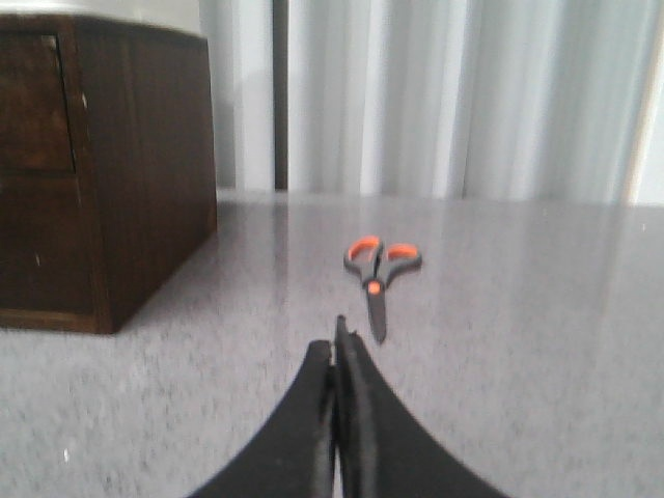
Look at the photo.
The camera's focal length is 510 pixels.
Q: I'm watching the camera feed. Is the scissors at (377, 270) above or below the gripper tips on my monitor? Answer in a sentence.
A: The scissors at (377, 270) appears above the gripper tips in the photo.
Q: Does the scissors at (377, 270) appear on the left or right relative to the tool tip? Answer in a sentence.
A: Pretty sure it's right.
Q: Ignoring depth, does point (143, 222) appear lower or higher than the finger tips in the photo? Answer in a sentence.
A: In the photo, point (143, 222) appears higher than the finger tips.
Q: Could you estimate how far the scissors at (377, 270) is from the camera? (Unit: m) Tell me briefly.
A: Roughly 0.488 metres from the viewpoint.
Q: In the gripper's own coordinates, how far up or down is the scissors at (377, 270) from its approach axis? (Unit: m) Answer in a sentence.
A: It's 0.130 metres down.
